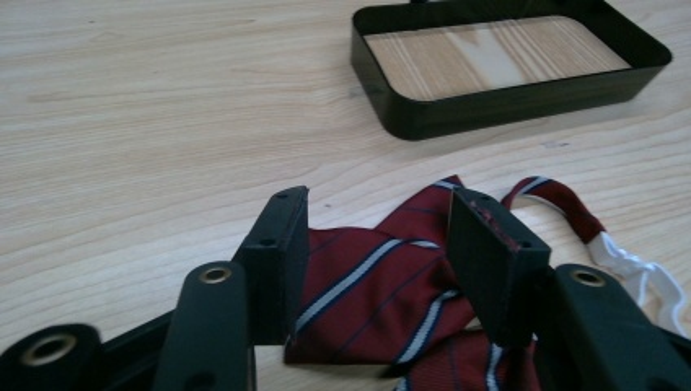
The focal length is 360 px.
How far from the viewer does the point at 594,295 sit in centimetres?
6.2

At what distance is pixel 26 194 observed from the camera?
0.570ft

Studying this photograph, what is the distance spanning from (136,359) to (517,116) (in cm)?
22.9

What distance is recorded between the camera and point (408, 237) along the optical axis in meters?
0.167

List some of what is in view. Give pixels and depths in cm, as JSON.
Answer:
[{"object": "striped cloth", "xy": [383, 285], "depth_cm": 15.0}]

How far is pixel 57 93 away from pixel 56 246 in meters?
0.109

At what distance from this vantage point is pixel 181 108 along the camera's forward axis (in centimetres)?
21.3

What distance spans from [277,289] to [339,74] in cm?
19.6

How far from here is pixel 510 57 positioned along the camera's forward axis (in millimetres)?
251

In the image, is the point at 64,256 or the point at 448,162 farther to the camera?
the point at 448,162

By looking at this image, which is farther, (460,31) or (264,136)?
(460,31)

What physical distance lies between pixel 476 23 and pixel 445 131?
0.120 meters

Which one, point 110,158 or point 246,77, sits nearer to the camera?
point 110,158

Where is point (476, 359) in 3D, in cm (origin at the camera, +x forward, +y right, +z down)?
(14.0, 5.2, 6.5)

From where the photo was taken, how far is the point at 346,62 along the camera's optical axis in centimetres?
24.9

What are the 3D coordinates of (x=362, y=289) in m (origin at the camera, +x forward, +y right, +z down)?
(0.150, 0.007, 0.039)

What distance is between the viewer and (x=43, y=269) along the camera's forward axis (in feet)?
0.505

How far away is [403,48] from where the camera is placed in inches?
9.72
